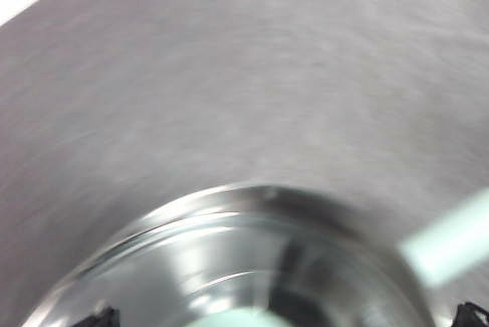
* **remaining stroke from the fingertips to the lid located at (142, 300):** 7 cm.
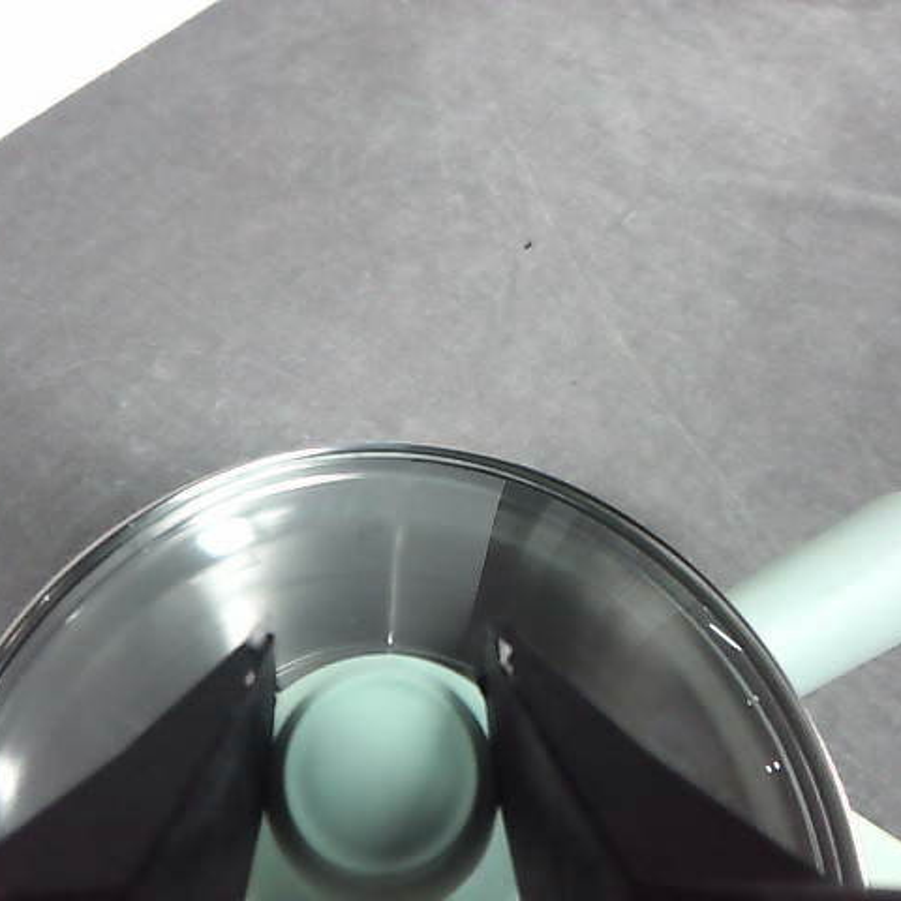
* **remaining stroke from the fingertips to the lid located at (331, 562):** 7 cm.
